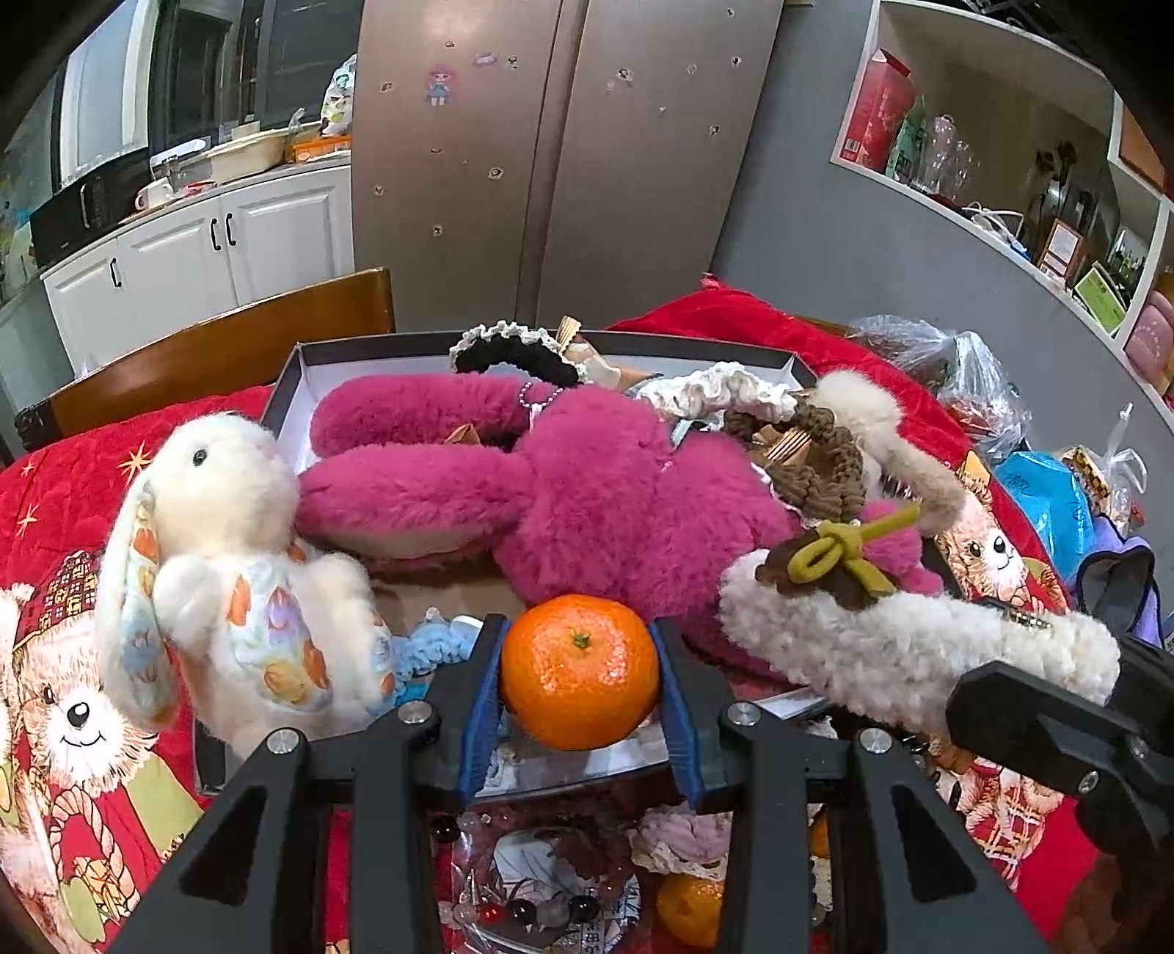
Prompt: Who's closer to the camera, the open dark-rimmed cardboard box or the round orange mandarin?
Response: round orange mandarin

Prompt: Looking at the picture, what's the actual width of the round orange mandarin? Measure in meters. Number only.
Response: 0.035

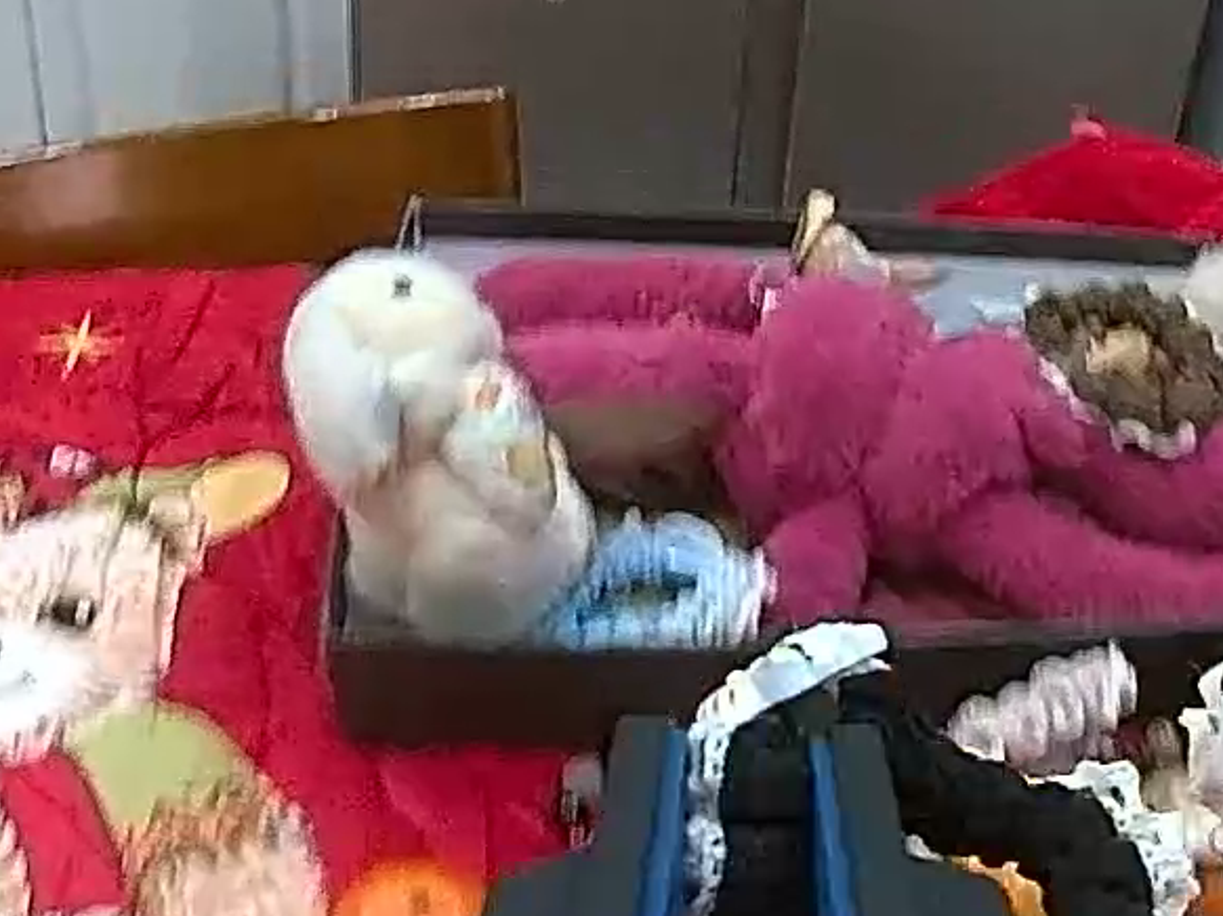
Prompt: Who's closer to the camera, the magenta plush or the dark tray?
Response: dark tray

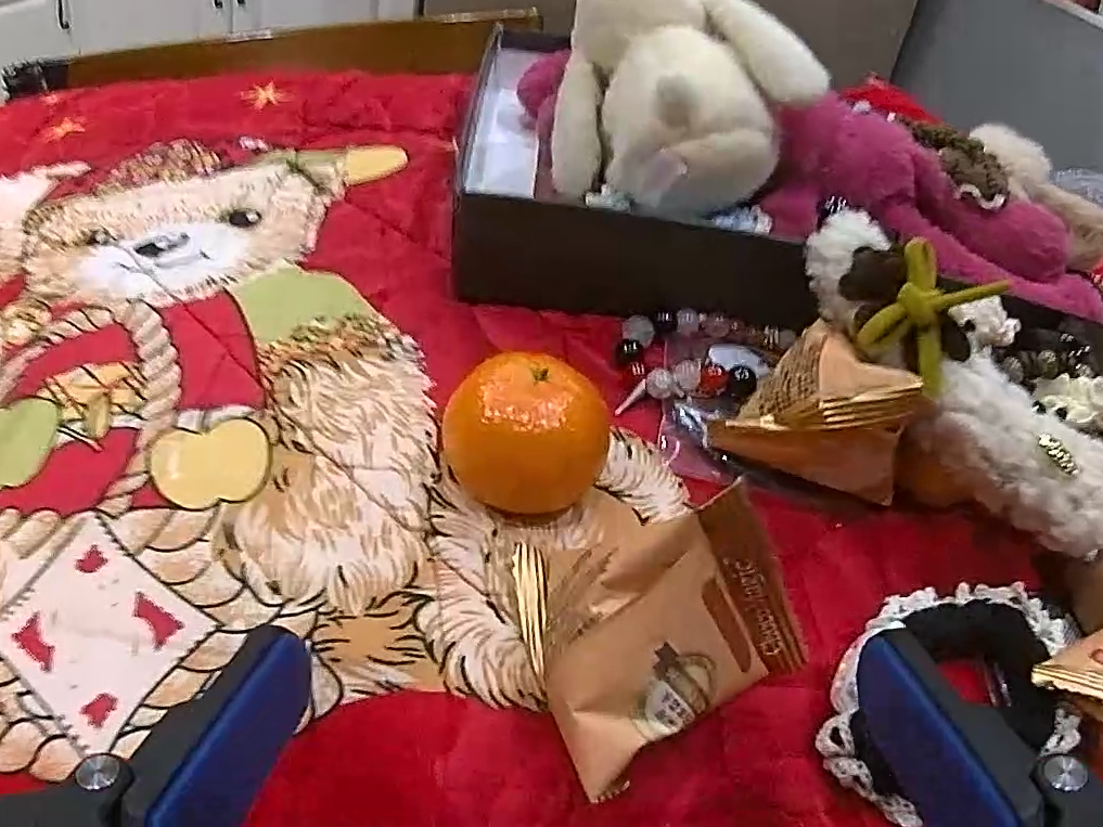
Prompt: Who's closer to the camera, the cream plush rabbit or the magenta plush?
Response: cream plush rabbit

